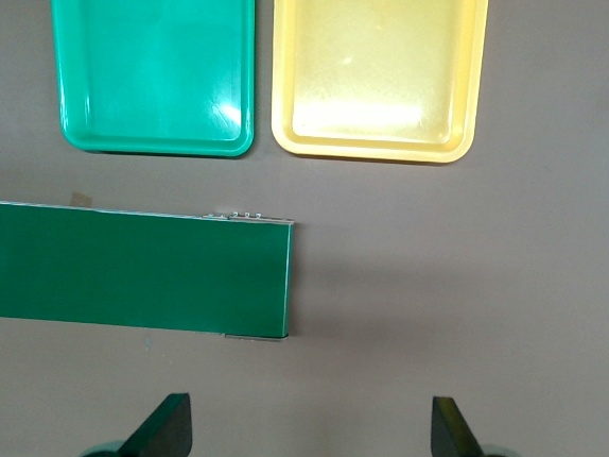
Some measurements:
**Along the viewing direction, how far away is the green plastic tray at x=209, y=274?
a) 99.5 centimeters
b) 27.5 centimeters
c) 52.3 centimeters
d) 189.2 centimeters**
c) 52.3 centimeters

